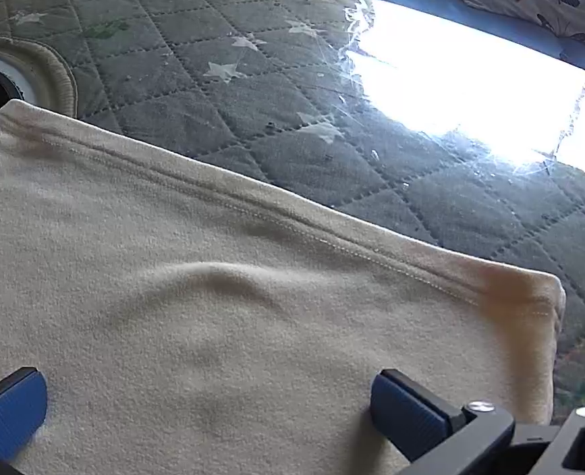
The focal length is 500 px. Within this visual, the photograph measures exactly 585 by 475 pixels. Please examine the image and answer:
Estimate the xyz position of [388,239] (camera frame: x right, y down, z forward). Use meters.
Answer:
(0.040, 0.001, 0.205)

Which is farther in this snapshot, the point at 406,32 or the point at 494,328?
the point at 406,32

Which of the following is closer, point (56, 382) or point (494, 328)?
point (56, 382)

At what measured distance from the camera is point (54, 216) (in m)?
0.188

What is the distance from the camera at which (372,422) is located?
0.148 m

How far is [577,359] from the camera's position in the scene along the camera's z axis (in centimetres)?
18.4

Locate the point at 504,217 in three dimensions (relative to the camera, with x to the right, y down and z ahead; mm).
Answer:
(106, -10, 235)

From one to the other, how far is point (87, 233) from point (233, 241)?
0.057 metres

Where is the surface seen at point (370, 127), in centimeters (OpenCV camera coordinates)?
(4.3, -5.9, 26.6)

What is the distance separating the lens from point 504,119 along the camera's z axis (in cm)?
30.0

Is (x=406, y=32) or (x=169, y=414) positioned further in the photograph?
(x=406, y=32)

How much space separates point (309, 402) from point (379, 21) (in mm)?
322

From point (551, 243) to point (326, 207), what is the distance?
0.118 metres

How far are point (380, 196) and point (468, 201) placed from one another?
0.048 meters

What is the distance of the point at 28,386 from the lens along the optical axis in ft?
0.365

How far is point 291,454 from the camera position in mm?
139

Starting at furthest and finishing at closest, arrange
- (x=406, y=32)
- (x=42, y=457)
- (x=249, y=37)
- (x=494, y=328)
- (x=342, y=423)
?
(x=406, y=32)
(x=249, y=37)
(x=494, y=328)
(x=342, y=423)
(x=42, y=457)

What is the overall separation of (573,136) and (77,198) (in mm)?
313

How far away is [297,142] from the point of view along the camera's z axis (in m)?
0.248

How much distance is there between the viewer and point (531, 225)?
23.5 centimetres

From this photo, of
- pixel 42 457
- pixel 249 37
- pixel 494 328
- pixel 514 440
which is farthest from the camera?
pixel 249 37

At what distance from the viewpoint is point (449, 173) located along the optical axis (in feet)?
0.821

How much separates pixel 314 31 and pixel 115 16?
0.146 metres
